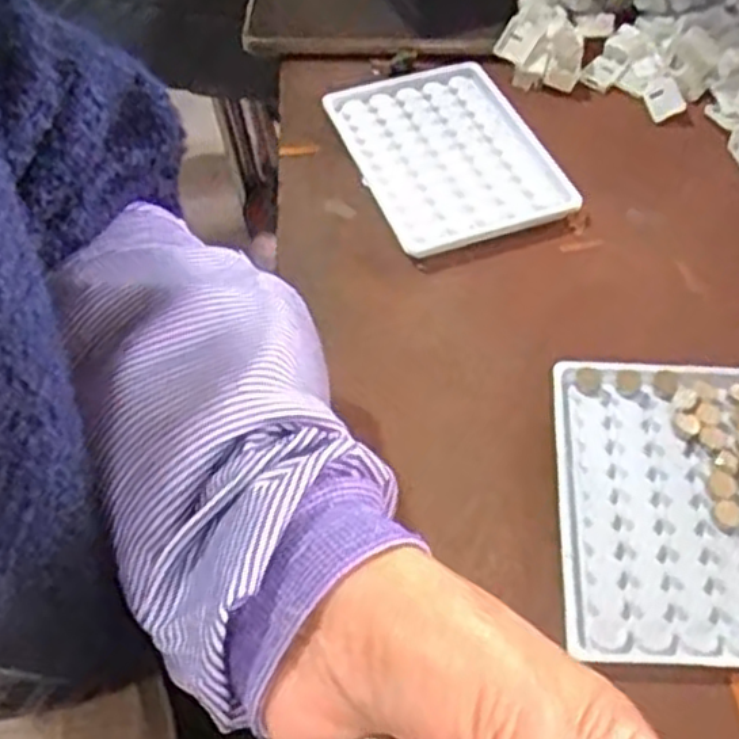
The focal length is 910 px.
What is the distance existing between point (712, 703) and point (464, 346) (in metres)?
0.179

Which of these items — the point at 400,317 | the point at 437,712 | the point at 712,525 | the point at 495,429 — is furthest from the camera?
the point at 400,317

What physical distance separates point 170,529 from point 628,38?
0.419m

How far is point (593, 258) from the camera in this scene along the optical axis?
448mm

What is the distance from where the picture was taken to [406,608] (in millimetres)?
230

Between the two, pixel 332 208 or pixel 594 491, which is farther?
pixel 332 208

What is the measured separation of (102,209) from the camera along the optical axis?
354 mm

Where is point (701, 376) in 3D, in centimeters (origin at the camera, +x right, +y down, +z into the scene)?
(14.3, 0.3, 38.6)

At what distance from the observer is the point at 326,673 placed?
234 mm

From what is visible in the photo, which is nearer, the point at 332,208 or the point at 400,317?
the point at 400,317

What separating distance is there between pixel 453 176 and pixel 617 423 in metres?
0.169

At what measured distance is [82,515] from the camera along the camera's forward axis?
268 mm

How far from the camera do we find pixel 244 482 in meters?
0.259

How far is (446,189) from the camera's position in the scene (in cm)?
46.9

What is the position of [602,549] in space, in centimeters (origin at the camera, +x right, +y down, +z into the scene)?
(8.8, 6.8, 34.1)

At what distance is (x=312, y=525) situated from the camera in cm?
24.8

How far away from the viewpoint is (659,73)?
51.9 cm

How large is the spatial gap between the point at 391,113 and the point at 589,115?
115mm

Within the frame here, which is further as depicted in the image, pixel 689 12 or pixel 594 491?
pixel 689 12

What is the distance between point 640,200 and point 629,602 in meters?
0.229

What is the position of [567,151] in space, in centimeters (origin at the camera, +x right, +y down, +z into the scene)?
(10.8, -11.9, 48.7)

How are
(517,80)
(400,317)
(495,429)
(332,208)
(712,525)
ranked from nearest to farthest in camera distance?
1. (712,525)
2. (495,429)
3. (400,317)
4. (332,208)
5. (517,80)

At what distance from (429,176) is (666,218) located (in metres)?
0.125
